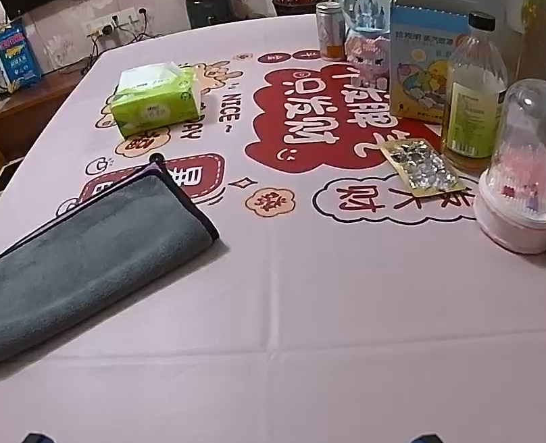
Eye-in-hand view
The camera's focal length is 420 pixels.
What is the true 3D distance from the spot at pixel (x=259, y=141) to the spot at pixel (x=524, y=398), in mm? Roughly 455 mm.
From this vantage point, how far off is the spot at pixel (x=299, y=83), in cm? Roughly 70.2 cm.
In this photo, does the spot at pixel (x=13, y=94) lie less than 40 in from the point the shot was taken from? Nope.
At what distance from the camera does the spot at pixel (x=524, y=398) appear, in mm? Roughly 284 mm.
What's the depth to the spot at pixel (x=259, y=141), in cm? Roughly 57.9 cm.
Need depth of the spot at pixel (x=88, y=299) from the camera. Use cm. Roughly 38.9 cm.
